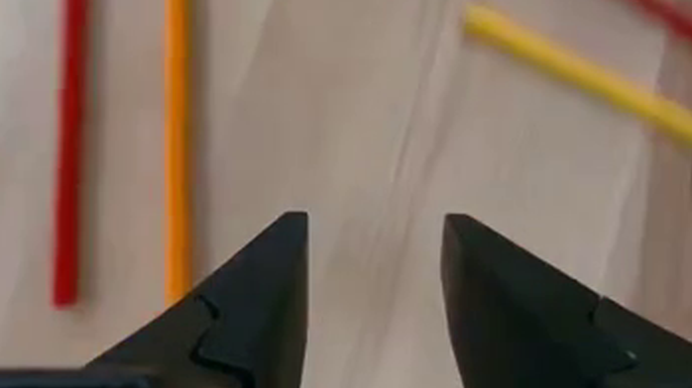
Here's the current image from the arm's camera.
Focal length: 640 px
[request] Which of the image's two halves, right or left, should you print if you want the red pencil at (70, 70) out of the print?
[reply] Right.
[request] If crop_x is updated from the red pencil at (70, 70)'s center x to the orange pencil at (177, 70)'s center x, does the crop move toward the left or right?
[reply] Right.
